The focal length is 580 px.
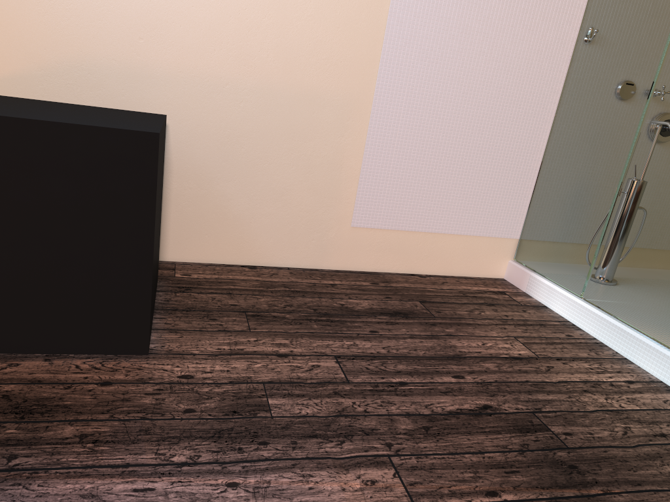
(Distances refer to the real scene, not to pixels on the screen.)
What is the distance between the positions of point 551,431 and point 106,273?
155 centimetres

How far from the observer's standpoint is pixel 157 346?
2113 millimetres

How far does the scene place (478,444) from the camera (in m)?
1.78

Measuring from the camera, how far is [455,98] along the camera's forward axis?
10.2 ft

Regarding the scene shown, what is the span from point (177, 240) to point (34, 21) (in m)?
1.16

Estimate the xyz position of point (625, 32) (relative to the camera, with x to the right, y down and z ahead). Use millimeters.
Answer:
(1402, -1167, 2795)

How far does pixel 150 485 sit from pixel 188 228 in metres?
1.79

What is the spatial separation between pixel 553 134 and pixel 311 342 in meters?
1.94

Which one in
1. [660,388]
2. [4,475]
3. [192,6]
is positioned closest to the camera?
[4,475]

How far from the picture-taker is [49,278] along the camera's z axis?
6.07ft

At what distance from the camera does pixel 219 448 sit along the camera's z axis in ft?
5.22

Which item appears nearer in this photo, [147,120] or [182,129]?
[147,120]

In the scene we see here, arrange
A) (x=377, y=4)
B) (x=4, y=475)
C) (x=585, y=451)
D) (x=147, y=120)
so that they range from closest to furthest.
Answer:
(x=4, y=475)
(x=585, y=451)
(x=147, y=120)
(x=377, y=4)

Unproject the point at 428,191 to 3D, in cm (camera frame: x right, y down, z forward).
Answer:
(52, -46, 325)

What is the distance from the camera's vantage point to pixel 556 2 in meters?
3.06

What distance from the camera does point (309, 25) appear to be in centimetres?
282

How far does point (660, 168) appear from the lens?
2518mm

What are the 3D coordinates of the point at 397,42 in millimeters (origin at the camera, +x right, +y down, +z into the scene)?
(316, -1176, 2935)

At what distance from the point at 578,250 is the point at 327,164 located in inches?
54.1

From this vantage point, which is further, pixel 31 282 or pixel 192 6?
pixel 192 6

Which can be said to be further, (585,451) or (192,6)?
(192,6)

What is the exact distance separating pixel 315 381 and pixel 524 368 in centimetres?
90

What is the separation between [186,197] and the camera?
2951 millimetres
